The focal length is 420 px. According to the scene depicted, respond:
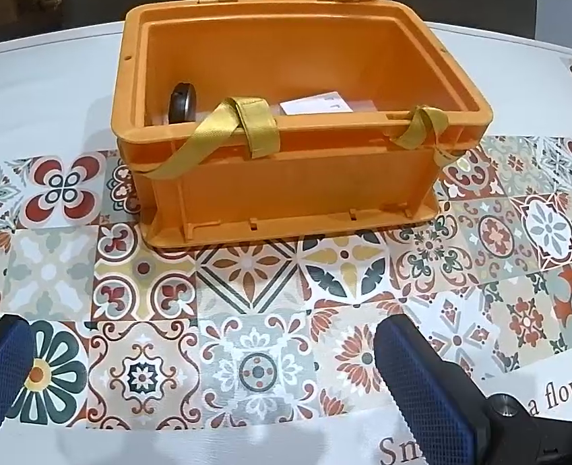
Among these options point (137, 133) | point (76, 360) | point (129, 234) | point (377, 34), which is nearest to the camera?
point (137, 133)

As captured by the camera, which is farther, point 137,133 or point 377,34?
point 377,34

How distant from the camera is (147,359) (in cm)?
31.0

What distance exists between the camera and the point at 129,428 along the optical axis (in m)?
0.277

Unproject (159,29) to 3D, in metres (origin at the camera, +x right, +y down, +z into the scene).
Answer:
(-0.115, -0.195, 0.349)

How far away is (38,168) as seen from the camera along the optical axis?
1.298ft

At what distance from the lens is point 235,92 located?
43.4 centimetres

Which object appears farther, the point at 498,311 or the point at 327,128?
the point at 498,311

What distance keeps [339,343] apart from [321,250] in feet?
0.296

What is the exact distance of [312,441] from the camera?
293 millimetres

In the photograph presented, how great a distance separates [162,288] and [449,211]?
30.6 centimetres

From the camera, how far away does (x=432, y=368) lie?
0.092 meters

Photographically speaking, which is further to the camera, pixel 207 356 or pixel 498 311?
pixel 498 311

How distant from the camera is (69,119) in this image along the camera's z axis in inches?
17.35

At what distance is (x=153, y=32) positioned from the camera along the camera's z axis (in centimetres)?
35.0

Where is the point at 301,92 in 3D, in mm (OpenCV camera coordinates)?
(21, -158, 455)

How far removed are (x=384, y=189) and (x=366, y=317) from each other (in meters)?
0.114

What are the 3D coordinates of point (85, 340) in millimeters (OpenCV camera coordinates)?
(-163, 94, 309)

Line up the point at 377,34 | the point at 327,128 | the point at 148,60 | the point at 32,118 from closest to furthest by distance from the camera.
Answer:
the point at 327,128
the point at 148,60
the point at 377,34
the point at 32,118

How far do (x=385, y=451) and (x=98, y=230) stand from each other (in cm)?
32.4

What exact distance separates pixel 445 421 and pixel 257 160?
22.5 centimetres

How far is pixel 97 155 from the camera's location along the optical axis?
1.361 ft

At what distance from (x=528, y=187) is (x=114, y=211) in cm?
49.2
